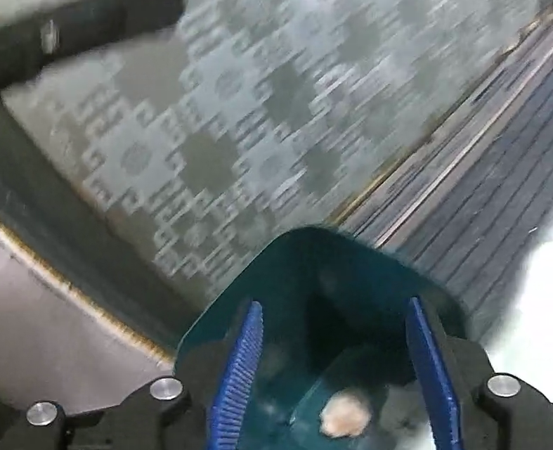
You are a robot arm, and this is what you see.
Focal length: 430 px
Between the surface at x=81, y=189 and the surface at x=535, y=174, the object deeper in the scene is the surface at x=535, y=174.
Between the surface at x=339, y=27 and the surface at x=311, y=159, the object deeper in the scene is the surface at x=311, y=159.
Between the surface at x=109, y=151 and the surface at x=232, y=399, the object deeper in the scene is the surface at x=109, y=151.
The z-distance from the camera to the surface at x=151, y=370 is 0.45 meters.
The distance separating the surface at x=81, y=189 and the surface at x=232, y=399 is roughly 0.32 meters.
